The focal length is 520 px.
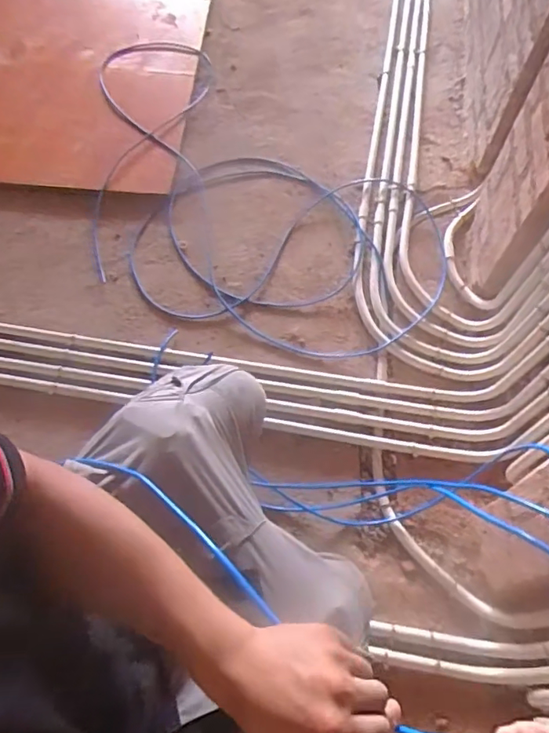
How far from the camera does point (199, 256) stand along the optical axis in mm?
1257

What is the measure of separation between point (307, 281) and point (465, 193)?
52.1 centimetres

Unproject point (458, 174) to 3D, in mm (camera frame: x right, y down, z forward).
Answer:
(505, -526, 1428)

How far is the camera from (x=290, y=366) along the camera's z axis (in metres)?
1.094

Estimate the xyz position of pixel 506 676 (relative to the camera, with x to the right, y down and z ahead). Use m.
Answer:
(0.350, 0.468, 0.785)

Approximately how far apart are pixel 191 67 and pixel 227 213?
2.065ft

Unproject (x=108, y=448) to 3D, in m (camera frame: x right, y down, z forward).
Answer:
(-0.201, 0.099, 0.631)

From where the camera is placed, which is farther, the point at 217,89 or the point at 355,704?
the point at 217,89

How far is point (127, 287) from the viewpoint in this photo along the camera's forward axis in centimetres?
121.7

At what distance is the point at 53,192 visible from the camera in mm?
1369

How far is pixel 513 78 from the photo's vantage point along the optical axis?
117.8 cm

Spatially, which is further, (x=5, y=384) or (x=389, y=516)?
(x=5, y=384)

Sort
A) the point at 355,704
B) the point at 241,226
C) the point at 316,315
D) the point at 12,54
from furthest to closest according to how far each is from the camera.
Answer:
the point at 12,54, the point at 241,226, the point at 316,315, the point at 355,704

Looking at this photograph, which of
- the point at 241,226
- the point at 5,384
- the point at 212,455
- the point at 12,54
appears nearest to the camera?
the point at 212,455

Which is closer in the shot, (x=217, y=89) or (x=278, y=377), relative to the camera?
(x=278, y=377)

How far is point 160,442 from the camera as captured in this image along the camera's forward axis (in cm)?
62.5

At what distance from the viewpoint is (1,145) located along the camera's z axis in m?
1.493

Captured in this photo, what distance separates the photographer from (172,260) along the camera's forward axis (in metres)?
1.241

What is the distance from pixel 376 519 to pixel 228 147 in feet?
3.579

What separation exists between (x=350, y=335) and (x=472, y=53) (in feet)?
3.485

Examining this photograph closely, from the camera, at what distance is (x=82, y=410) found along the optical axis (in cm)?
104.2

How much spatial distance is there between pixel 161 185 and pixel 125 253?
23.4 cm

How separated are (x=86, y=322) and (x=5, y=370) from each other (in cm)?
19.0
